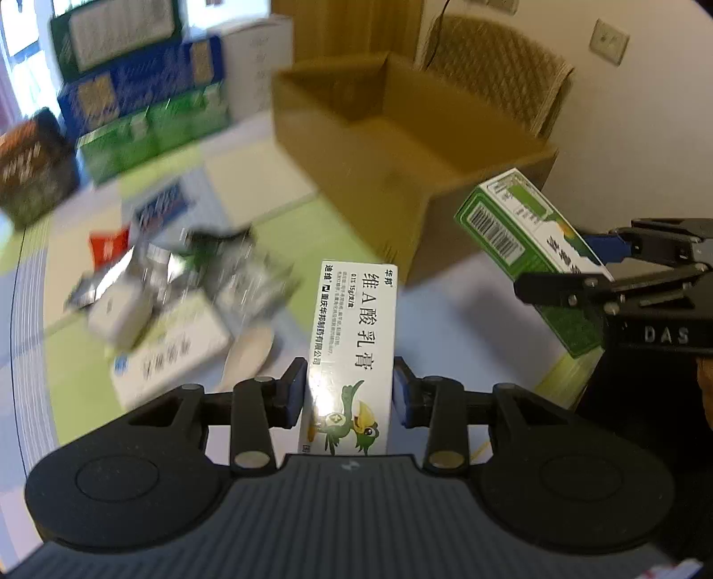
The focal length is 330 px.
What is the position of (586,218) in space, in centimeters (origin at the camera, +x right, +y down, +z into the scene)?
(60.8, -17.1, 69.7)

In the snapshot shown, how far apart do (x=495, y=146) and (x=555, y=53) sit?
0.437 meters

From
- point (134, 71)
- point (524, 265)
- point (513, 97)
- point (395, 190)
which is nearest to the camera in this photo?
point (524, 265)

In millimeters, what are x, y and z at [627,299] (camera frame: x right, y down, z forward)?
(133, 7, 120)

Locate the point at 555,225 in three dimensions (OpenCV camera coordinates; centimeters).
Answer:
(12.2, -3.5, 17.0)

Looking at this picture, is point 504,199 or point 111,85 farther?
point 111,85

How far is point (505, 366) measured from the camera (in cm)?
28.0

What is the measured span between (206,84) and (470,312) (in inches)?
18.97

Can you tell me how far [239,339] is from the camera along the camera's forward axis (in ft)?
0.891

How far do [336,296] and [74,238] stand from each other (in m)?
0.438

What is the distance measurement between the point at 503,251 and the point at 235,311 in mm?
236

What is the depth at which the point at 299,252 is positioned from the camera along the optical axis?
347mm

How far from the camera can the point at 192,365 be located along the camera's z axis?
0.794 feet

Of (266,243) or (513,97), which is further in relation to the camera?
(513,97)

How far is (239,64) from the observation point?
1.384 ft

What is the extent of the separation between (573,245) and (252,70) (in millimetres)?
520

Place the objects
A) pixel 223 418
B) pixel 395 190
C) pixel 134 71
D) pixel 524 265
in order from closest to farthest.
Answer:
pixel 223 418
pixel 524 265
pixel 395 190
pixel 134 71

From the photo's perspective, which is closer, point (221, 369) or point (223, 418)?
point (223, 418)

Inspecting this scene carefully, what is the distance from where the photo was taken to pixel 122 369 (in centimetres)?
23.1

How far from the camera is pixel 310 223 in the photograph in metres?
0.373

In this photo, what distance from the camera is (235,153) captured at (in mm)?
452

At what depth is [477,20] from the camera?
575 mm

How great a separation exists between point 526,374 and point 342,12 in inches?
31.56
